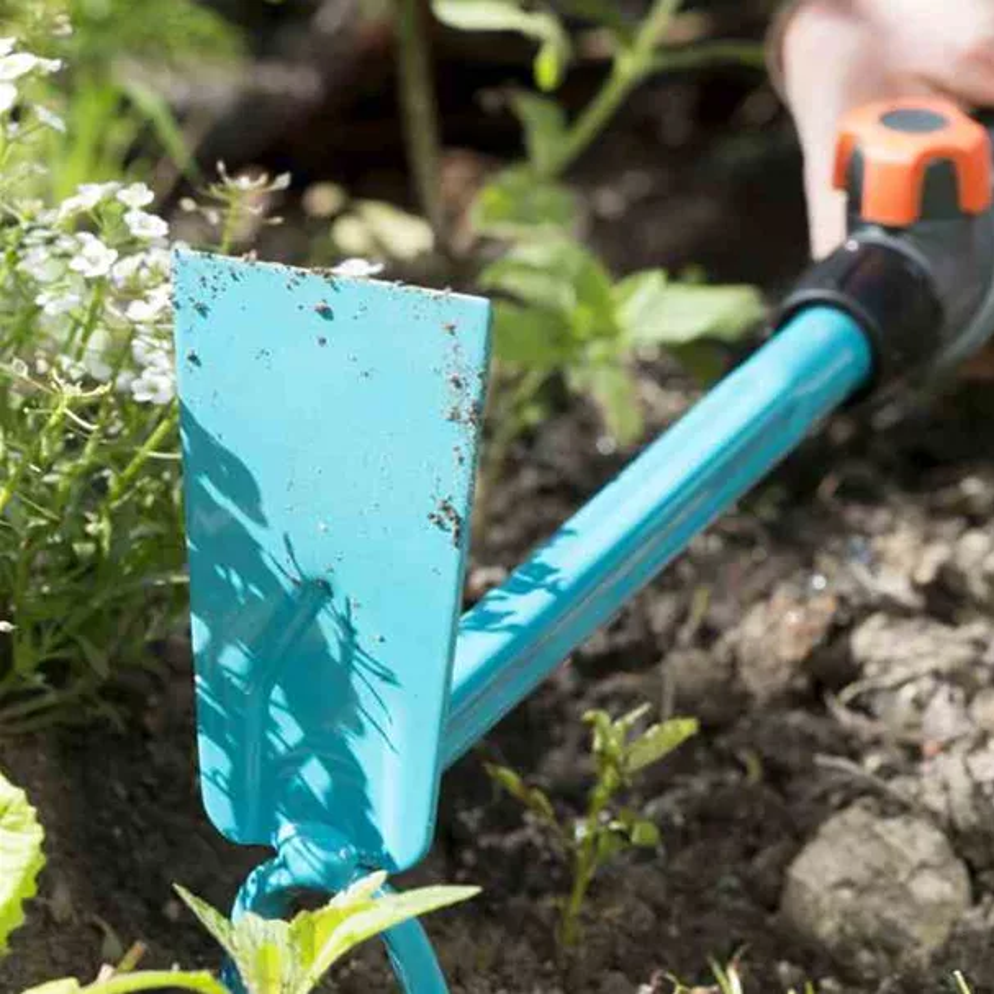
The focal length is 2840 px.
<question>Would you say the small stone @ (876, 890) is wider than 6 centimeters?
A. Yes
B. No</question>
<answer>B. No</answer>
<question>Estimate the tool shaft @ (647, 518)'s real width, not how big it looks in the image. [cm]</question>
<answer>1.8 centimeters</answer>
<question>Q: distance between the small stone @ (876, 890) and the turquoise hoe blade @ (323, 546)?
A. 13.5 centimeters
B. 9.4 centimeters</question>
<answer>A. 13.5 centimeters</answer>
